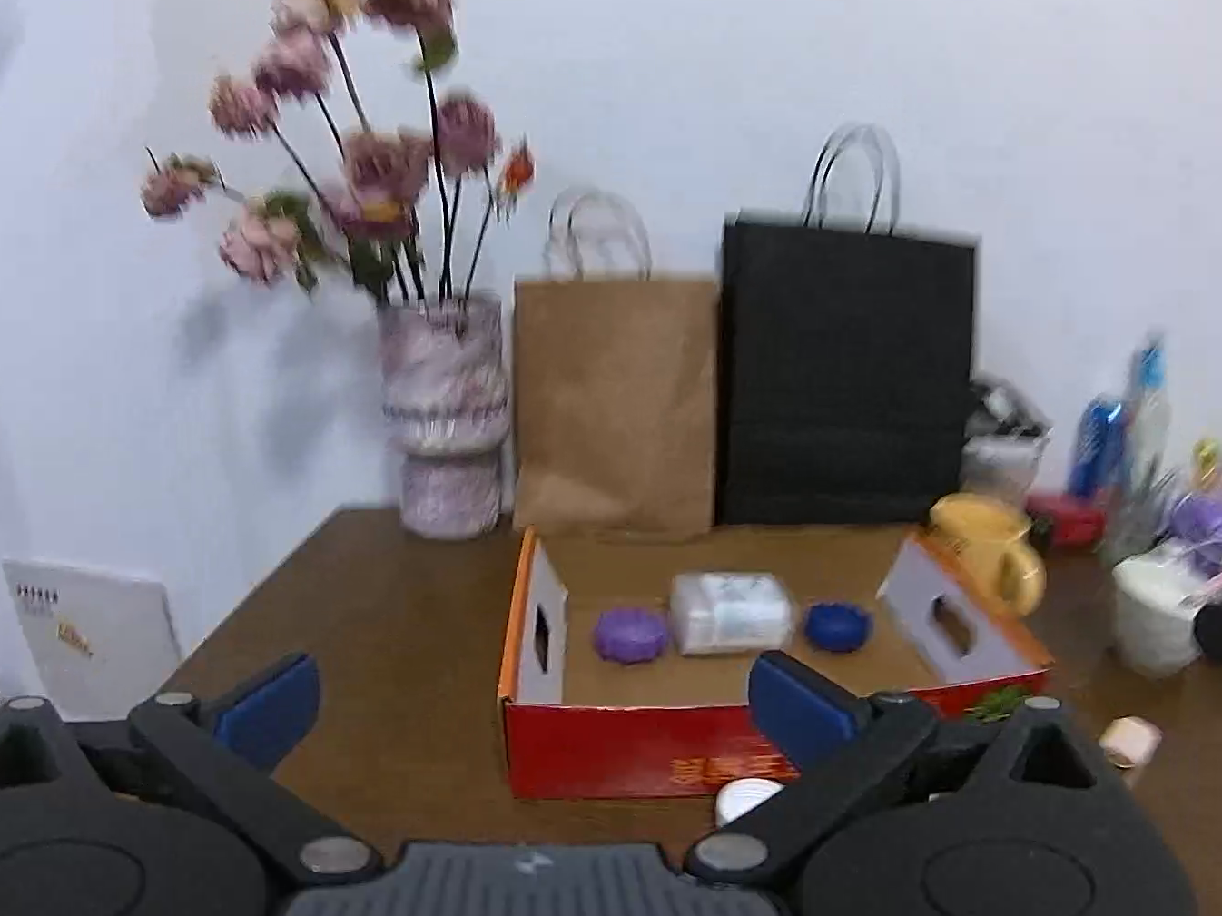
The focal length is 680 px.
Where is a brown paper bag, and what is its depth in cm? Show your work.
Position in the image: (612, 353)
Edges: (514, 360), (715, 363)
Span in the image = √((715 - 514)² + (363 - 360)²) = 201 px
True span ≈ 20.7 cm
Distance from the camera = focal length · true span / span in the image = 680 · 20.7 / 201 = 70.0 cm
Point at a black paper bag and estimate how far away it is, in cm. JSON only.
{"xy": [844, 358], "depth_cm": 58.4}
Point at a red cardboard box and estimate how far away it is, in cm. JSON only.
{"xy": [586, 726], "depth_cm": 32.8}
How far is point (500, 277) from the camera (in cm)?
71.1
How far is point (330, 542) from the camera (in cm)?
69.2
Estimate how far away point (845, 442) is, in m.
0.606
